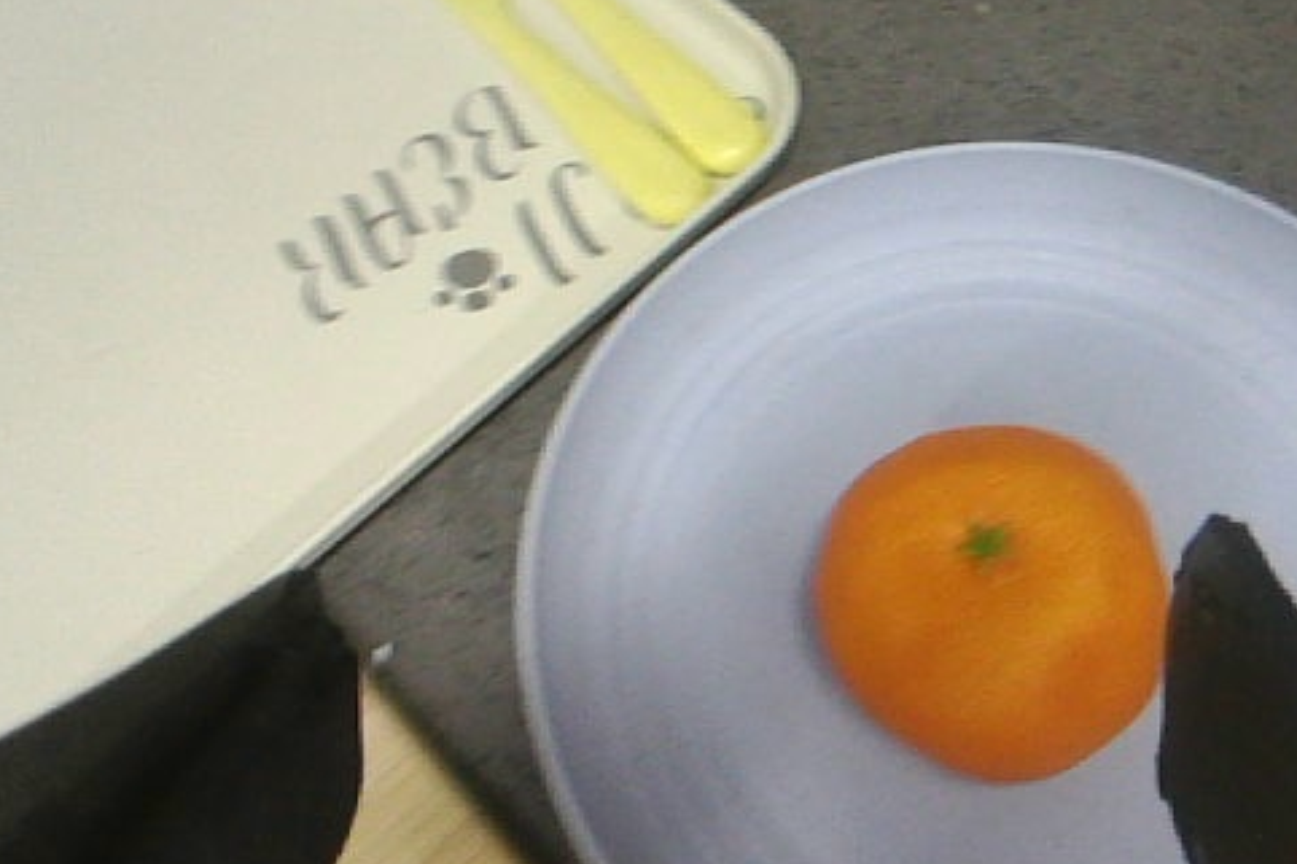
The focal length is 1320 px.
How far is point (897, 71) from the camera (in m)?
0.378
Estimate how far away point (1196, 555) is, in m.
0.113
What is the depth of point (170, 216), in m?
0.363
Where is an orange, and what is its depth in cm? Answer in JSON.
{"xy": [988, 580], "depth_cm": 25.0}
